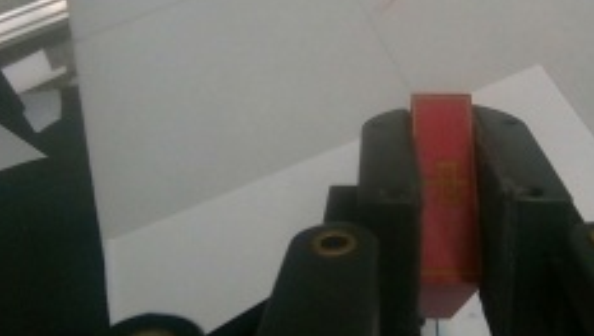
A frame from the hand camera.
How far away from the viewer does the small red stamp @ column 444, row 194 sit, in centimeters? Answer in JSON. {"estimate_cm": 9.2}
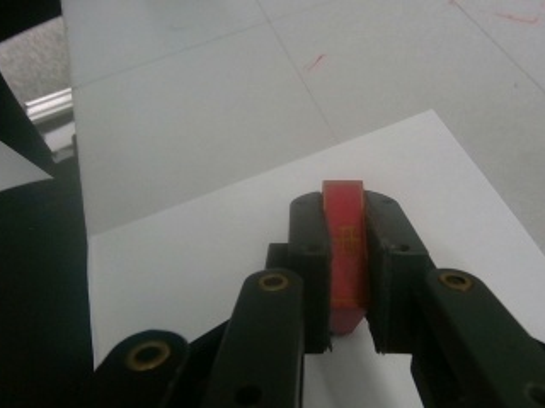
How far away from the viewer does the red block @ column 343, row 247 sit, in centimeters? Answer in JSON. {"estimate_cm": 9.4}
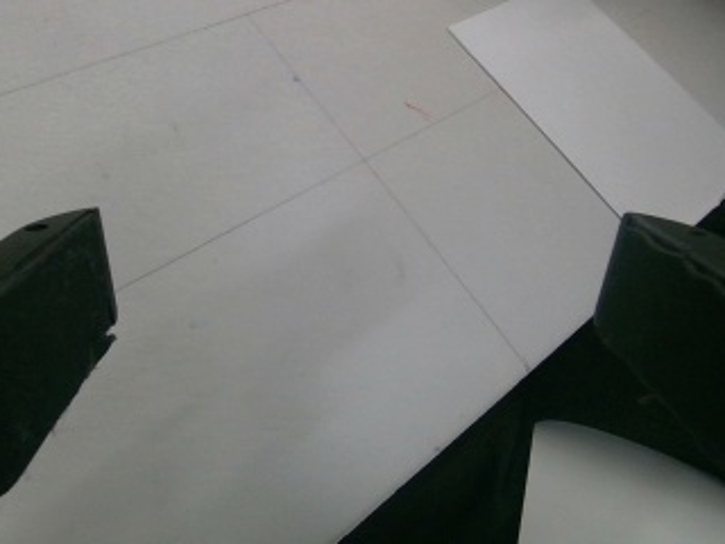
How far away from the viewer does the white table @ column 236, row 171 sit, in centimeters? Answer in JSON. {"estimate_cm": 18.8}
